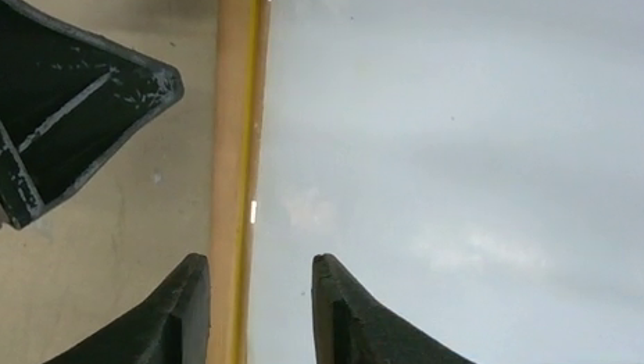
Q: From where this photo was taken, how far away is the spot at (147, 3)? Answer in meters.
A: It's 0.281 meters away.
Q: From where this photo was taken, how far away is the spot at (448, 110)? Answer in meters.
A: It's 0.269 meters away.
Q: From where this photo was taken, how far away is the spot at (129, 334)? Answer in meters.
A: It's 0.090 meters away.
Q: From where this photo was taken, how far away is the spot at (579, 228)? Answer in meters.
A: It's 0.273 meters away.
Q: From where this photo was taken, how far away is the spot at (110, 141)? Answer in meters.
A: It's 0.201 meters away.
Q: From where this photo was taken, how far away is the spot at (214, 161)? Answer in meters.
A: It's 0.299 meters away.
